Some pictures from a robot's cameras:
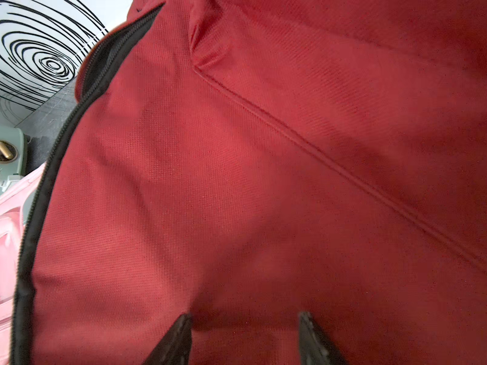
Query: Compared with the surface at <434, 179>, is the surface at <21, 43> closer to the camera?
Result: No.
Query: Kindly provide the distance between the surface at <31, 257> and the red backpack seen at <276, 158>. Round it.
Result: Approx. 14 centimetres.
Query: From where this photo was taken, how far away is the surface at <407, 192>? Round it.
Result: Approx. 8 centimetres.
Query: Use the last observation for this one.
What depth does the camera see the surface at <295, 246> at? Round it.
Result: Approx. 9 centimetres.
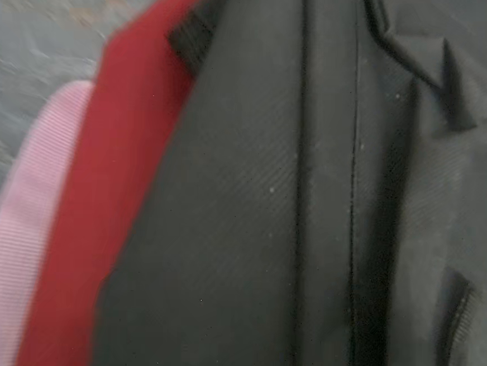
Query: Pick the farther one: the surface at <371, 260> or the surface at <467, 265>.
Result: The surface at <467, 265>.
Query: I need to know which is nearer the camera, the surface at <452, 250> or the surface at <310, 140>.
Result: The surface at <310, 140>.
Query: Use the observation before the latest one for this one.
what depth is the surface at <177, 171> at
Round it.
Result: Approx. 11 centimetres.
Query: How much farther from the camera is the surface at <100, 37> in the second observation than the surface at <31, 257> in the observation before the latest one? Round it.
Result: 8 centimetres.
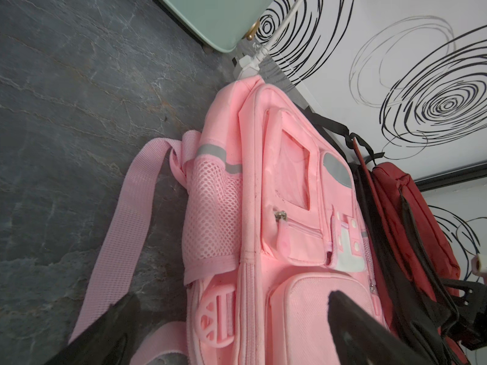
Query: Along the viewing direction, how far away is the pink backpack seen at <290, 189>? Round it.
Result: Approx. 23 centimetres.
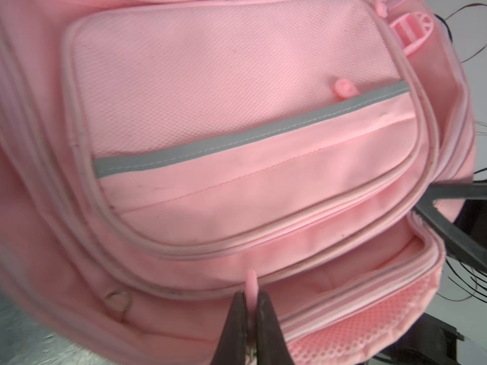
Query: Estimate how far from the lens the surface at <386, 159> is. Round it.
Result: Approx. 13 centimetres.
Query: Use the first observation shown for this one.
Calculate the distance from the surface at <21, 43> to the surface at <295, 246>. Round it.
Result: Approx. 57 centimetres.
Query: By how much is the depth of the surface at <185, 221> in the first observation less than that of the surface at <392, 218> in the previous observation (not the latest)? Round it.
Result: 29 centimetres.
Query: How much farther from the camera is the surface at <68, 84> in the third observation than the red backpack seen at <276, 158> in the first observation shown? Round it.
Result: 4 centimetres.
